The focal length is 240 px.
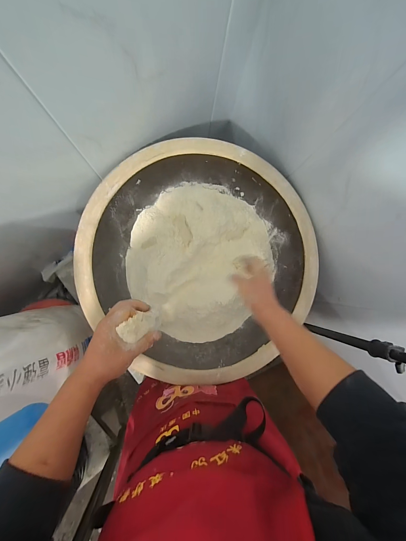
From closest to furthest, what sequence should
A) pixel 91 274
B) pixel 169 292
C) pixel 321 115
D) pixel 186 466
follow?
pixel 186 466
pixel 321 115
pixel 91 274
pixel 169 292

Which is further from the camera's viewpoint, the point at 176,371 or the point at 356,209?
the point at 176,371

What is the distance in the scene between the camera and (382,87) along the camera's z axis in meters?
0.36

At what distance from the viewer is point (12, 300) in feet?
2.63

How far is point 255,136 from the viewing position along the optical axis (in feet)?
2.42

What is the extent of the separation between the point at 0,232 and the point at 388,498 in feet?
2.55

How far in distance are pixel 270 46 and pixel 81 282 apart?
0.68 meters

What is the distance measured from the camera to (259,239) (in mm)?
734

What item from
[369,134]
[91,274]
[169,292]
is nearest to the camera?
[369,134]

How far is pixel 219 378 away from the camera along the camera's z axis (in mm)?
584

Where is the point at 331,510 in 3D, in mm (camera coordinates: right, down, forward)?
(112, 209, 209)

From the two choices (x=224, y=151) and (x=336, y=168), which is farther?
(x=224, y=151)

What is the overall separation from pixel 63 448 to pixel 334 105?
69.9cm

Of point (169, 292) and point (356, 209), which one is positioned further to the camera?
point (169, 292)

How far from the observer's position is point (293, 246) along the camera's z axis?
65.6 cm

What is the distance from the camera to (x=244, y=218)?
0.72 m

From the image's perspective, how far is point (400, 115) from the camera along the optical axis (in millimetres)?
358

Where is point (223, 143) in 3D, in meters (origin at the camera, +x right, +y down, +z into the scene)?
(0.052, -0.327, 0.616)

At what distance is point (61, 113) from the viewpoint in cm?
39.9

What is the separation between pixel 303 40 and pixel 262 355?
0.67 m

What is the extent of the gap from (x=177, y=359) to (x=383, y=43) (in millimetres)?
684

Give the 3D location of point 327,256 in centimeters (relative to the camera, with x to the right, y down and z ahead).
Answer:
(34.4, -4.0, 66.2)

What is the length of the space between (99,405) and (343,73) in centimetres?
150.7
